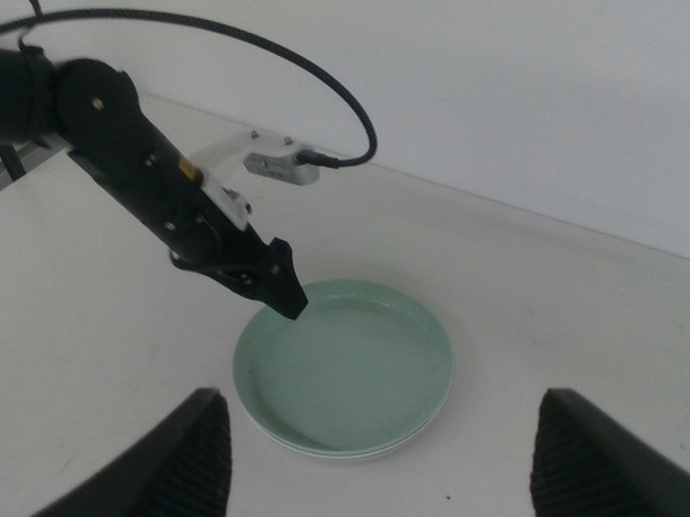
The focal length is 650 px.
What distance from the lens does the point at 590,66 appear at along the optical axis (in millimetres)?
575

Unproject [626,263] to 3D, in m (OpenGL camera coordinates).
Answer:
(0.271, -0.005, -0.632)

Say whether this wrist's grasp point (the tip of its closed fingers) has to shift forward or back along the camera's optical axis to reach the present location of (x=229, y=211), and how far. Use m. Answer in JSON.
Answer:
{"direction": "forward", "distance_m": 0.353}

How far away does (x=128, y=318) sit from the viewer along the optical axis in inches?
24.45

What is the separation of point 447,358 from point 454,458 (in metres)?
0.085

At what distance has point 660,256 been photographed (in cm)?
63.8

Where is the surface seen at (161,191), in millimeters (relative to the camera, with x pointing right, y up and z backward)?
(-122, 44, -431)

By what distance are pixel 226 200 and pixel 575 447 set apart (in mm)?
401

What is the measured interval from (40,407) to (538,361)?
42.6cm

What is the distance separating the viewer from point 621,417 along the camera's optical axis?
20.23 inches

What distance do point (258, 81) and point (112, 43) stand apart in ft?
0.841

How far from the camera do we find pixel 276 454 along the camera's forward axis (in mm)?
507

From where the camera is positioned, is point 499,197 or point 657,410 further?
point 499,197

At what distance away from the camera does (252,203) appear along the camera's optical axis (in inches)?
29.02

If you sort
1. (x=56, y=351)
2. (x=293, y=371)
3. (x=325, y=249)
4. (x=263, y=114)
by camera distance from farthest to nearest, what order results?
(x=263, y=114)
(x=325, y=249)
(x=56, y=351)
(x=293, y=371)

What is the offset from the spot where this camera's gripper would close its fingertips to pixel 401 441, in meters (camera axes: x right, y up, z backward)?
(0.036, -0.106, -0.372)

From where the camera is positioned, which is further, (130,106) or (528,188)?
(528,188)

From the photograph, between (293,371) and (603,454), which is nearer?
(603,454)

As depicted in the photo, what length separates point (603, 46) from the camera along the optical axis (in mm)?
559

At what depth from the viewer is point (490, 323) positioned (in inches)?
23.12

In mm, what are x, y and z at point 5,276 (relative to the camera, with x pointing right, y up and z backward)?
(-354, -19, -678)

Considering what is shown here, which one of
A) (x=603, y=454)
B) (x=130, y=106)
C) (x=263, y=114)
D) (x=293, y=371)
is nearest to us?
(x=603, y=454)

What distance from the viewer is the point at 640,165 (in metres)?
0.607

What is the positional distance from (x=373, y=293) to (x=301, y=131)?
0.301 meters

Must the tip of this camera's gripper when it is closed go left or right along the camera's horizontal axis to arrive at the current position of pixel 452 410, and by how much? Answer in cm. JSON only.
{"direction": "right", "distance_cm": 8.0}

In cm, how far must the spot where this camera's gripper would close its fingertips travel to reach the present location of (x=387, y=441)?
38.9
